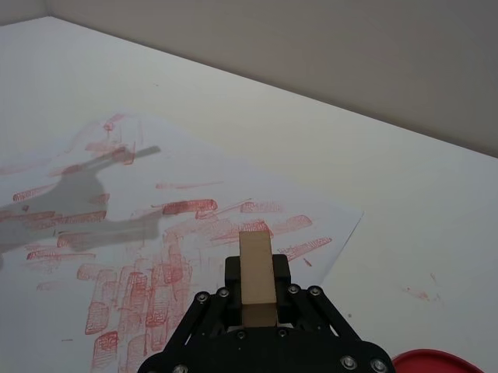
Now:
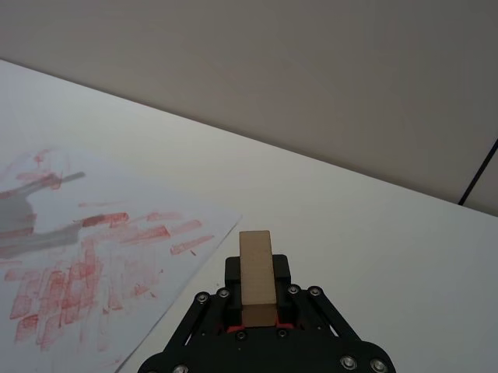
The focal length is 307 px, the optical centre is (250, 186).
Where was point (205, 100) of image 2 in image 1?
[296, 64]
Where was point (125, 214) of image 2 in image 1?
[213, 202]
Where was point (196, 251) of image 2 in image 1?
[311, 259]
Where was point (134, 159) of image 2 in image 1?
[215, 133]
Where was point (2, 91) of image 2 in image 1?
[69, 53]
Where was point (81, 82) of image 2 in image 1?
[148, 44]
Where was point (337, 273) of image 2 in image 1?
out of view
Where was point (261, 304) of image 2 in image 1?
moved
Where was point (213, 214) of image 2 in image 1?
[323, 208]
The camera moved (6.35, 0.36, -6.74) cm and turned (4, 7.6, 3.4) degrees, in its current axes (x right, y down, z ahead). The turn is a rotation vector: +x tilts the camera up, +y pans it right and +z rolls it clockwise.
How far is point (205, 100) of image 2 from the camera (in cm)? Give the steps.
Same point in image 1: (296, 64)
Lens distortion: small
With the camera's turn undone = (296, 64) rotated by (-4, -7.6, -3.4) degrees = (248, 88)
Shift in x = 248 - 205 = 43 px
Pixels from centre = 248 - 250 = -2 px
Depth = (focal length · move right - pixels from centre · move ahead) / shift = (307 · 6.35 - (-2) · (-6.74)) / 43 = (1949.45 - 13.48) / 43 = 1935.97 / 43 = 45.0 cm
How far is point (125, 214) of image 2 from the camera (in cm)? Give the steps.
Same point in image 1: (213, 202)
Lens distortion: small
With the camera's turn undone = (213, 202) rotated by (-4, -7.6, -3.4) degrees = (172, 228)
Shift in x = 172 - 125 = 47 px
Pixels from centre = 172 - 250 = -78 px
Depth = (focal length · move right - pixels from centre · move ahead) / shift = (307 · 6.35 - (-78) · (-6.74)) / 47 = (1949.45 - 525.72) / 47 = 1423.73 / 47 = 30.3 cm
